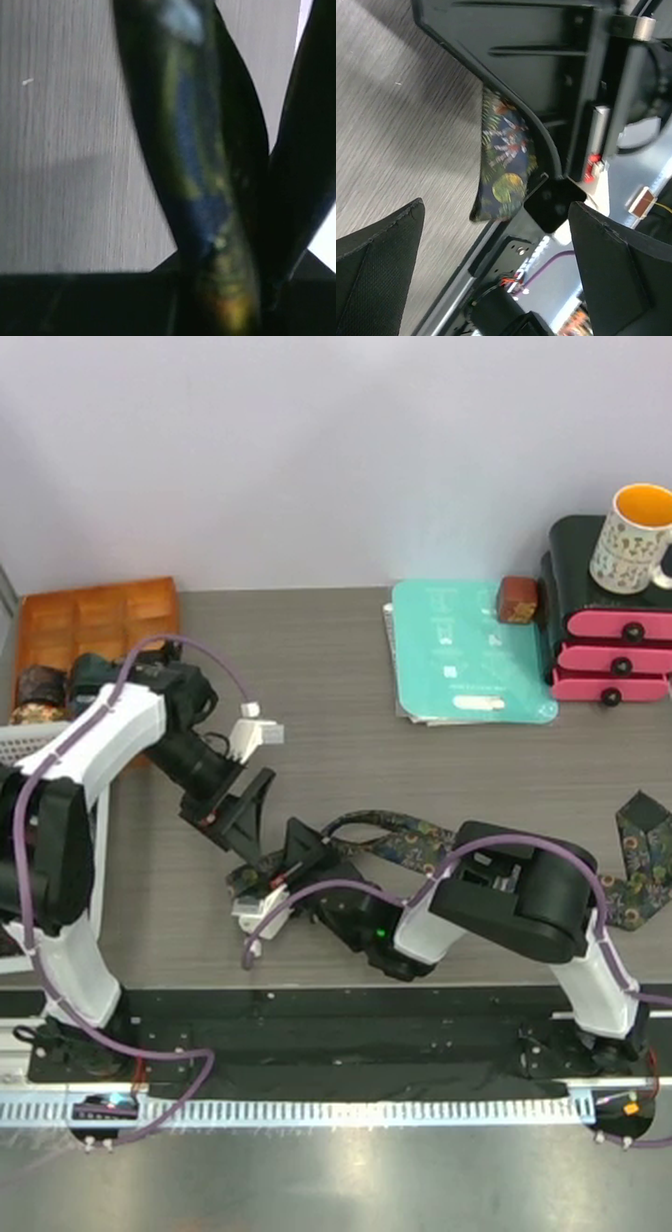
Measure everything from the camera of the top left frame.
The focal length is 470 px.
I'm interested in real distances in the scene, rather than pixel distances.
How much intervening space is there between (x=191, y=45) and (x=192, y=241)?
0.024m

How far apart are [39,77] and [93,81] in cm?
2.7

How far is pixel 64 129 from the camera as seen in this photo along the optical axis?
0.145 metres

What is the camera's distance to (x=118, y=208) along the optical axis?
187mm

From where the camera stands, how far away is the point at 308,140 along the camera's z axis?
2.51 inches

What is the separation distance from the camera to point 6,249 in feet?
0.430

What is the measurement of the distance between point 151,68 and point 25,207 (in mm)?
95

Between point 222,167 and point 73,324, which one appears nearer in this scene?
point 73,324

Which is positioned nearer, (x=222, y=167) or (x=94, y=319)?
(x=94, y=319)

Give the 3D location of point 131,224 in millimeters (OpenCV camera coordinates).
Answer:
(-14, 23, 200)

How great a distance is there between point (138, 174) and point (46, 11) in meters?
0.085

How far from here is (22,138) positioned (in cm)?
12.8

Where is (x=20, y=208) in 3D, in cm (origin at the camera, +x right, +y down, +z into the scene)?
(-3.8, 1.0, 13.3)

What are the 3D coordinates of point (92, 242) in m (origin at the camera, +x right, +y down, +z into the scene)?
(-0.025, 0.026, 0.172)

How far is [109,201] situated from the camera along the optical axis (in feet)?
0.586

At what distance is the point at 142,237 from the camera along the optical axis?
0.212 meters

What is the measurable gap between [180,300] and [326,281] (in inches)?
0.56

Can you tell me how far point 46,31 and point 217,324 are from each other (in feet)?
0.335

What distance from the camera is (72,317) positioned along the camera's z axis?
3.5 centimetres

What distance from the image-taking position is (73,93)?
14.6 centimetres
